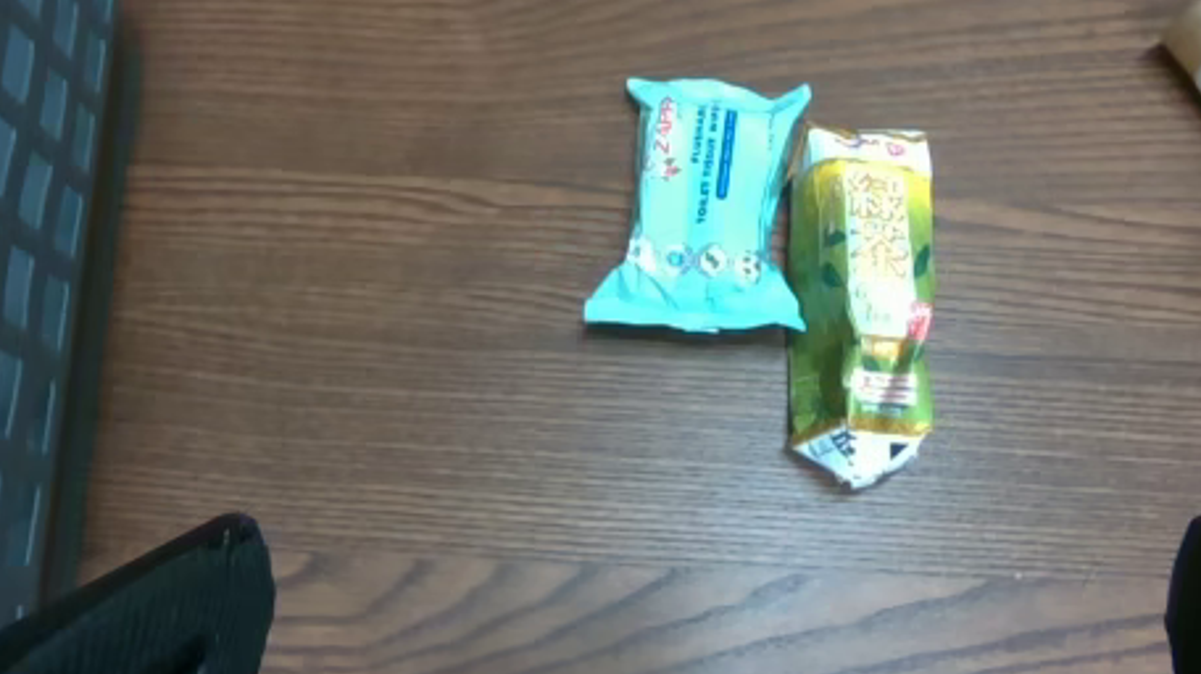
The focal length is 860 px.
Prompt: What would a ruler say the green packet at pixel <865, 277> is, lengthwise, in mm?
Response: 140

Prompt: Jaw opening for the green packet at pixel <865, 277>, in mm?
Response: 51

